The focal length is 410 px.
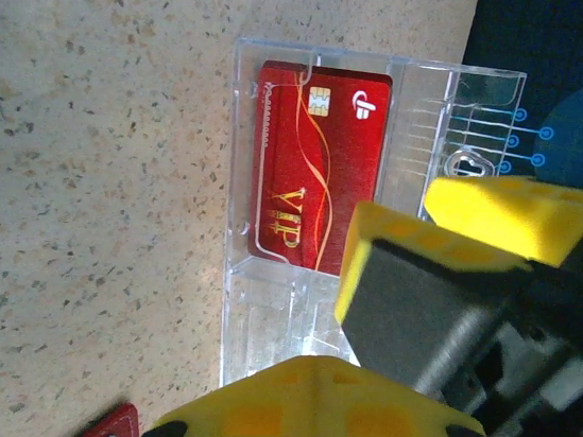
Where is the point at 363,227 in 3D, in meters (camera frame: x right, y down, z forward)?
(0.022, 0.003, 0.123)

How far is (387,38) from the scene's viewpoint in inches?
11.58

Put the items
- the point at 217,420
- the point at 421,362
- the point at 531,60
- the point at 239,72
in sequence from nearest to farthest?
the point at 217,420, the point at 421,362, the point at 239,72, the point at 531,60

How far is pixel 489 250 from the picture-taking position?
0.107 m

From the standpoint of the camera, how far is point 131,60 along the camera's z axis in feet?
0.402

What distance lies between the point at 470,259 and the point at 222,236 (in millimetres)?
112

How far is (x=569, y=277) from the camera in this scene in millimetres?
94

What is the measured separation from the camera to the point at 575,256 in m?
0.131

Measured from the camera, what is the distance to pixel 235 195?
18.5 centimetres

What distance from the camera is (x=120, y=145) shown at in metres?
0.127

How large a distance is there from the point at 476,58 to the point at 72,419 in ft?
2.110

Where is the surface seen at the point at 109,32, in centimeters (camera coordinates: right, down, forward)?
(-4.9, -5.1, 11.4)

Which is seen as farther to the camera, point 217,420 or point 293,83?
point 293,83

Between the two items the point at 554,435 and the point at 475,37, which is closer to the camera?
the point at 554,435

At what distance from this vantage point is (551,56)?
544 mm

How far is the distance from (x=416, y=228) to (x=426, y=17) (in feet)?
1.029

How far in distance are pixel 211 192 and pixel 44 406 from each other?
9.2 centimetres
